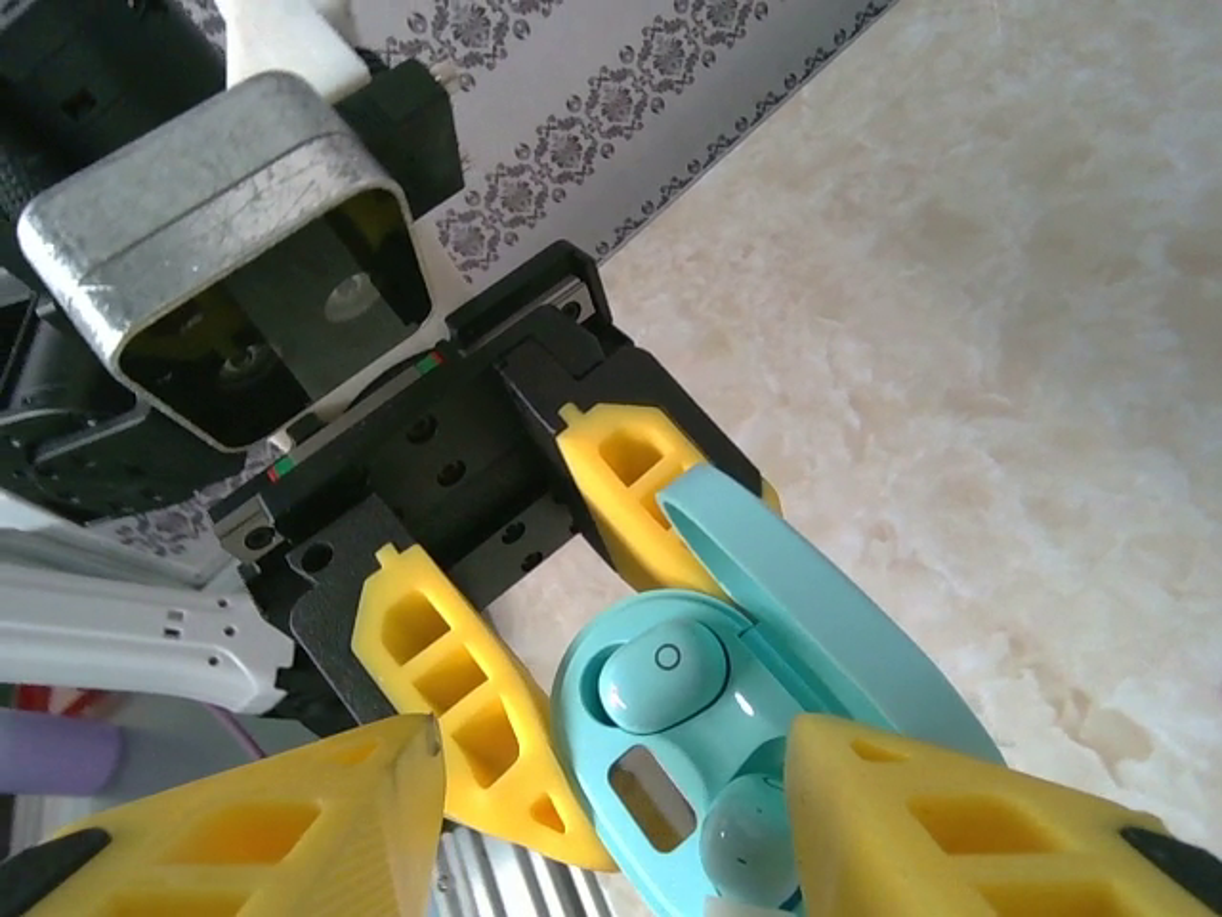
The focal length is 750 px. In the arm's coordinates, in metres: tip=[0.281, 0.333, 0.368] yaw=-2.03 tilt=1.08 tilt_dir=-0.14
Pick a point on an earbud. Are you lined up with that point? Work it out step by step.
Earbud: pixel (669, 673)
Going straight down, the gripper lands at: (701, 777)
Gap right in the picture ~ -0.002 m
Gap up in the picture ~ 0.015 m
Picture right, in the arm's axes = (cos(yaw), sin(yaw)) = (cos(-2.03), sin(-2.03)) = (-0.443, -0.896)
Picture up, in the arm's axes = (-sin(yaw), cos(yaw)) = (0.896, -0.443)
Move = gap right * picture right + gap up * picture up = -0.002 * (-0.443, -0.896) + 0.015 * (0.896, -0.443) = (0.014, -0.005) m
Goal = tip + move = (0.281, 0.333) + (0.014, -0.005) = (0.295, 0.328) m
Distance to move = sqrt(0.014**2 + (-0.005)**2) = 0.015 m
Lined up (within 0.02 m)? 0.015 < 0.02, so yes
